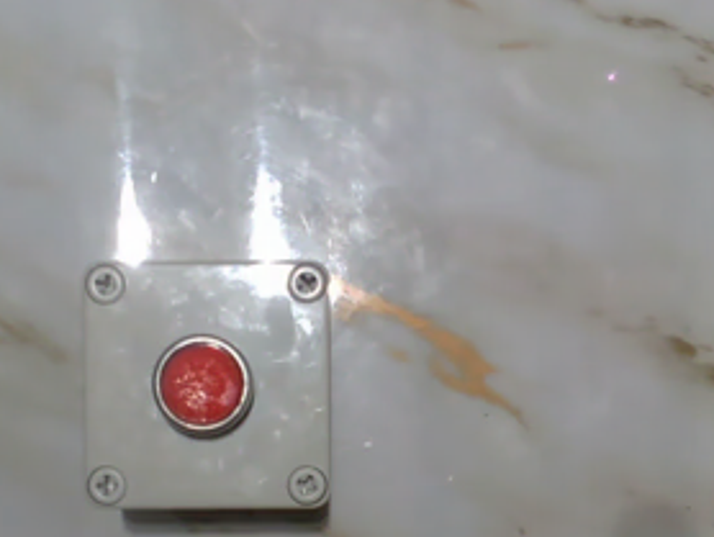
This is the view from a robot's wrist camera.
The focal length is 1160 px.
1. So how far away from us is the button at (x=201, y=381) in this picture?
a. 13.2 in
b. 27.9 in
a. 13.2 in
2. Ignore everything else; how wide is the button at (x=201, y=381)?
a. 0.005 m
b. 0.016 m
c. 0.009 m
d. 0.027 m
d. 0.027 m
